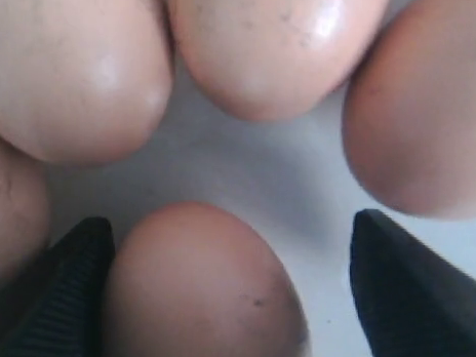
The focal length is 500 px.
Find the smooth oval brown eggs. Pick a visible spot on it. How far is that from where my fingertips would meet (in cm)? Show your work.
Where the fingertips would meet: pixel (232, 252), depth ≈ 12.0 cm
Smooth oval brown eggs: pixel (202, 295), depth ≈ 8.6 cm
Ahead = object depth − fingertip depth = 8.6 − 12.0 = -3.4 cm
Right of the fingertips ≈ -0.6 cm
Down from the fingertips ≈ -0.2 cm
Straight-line distance = √(ahead² + right² + down²) = √((-3.4)² + (-0.6)² + (-0.2)²) = 3.5 cm
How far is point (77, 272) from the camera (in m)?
0.10
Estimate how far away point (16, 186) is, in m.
0.10
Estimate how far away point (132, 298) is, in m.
0.09
